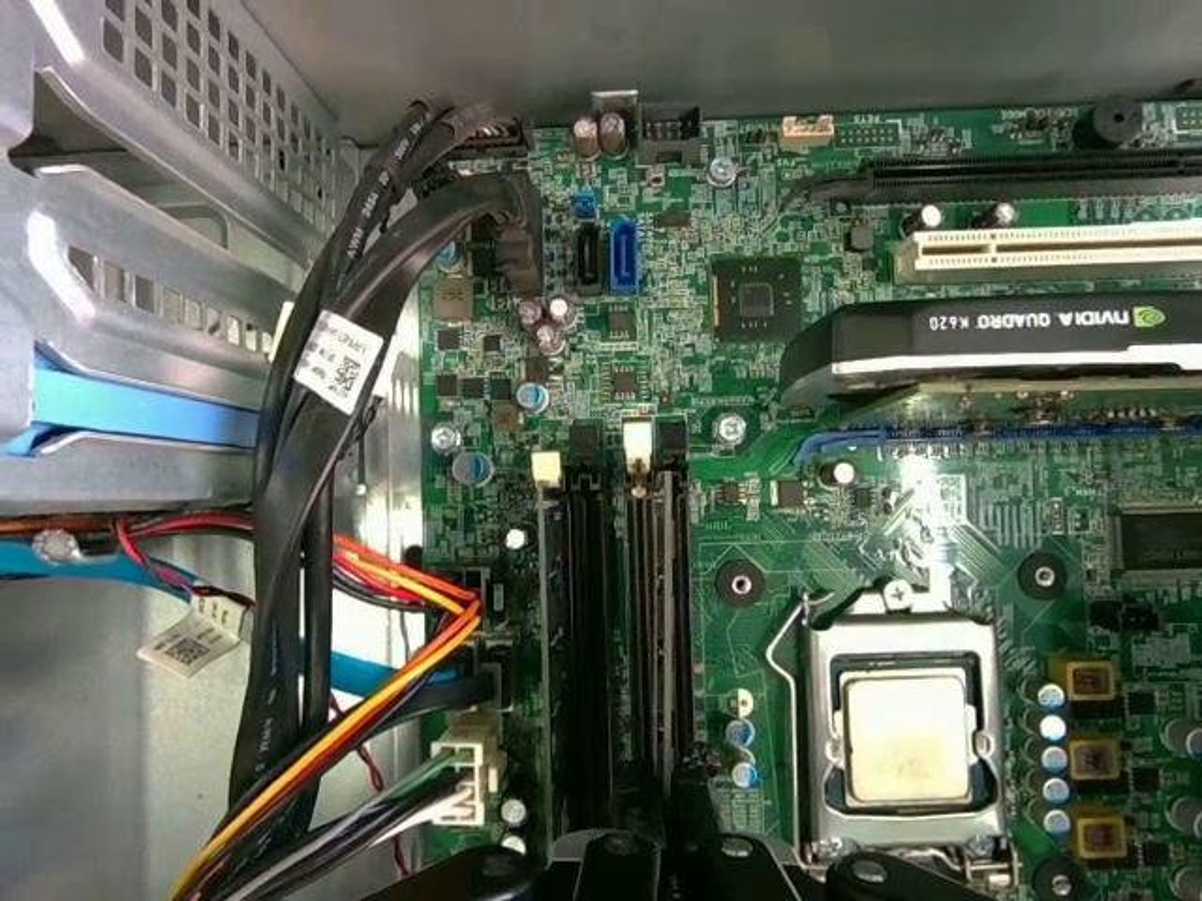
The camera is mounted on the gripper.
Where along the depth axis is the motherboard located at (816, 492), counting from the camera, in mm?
186
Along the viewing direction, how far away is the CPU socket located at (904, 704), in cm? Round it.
18
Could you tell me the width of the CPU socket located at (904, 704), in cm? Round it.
5
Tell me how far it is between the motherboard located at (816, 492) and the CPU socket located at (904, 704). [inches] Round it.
2
